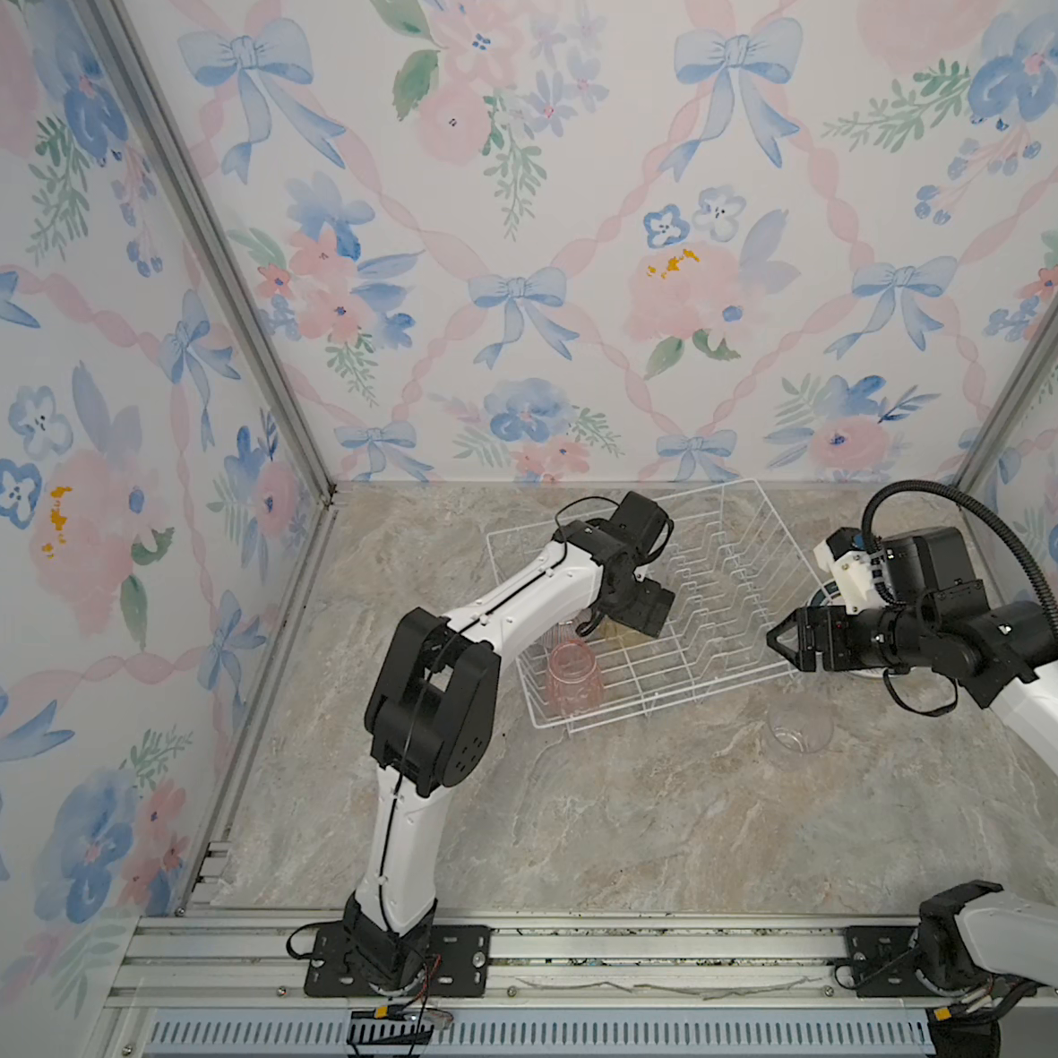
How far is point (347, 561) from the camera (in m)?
1.126
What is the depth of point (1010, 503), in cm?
115.7
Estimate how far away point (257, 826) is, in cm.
85.5
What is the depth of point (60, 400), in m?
0.657
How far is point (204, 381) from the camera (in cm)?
91.8
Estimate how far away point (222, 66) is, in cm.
76.3
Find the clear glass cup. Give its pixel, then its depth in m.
(797, 735), 0.925 m
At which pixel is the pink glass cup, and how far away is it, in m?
(574, 684), 0.871 m
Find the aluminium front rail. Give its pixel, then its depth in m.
(554, 991), 0.742 m
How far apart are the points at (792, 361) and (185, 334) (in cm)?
86.7
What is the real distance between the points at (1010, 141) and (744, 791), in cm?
88.4
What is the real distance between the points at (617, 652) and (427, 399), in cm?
53.2
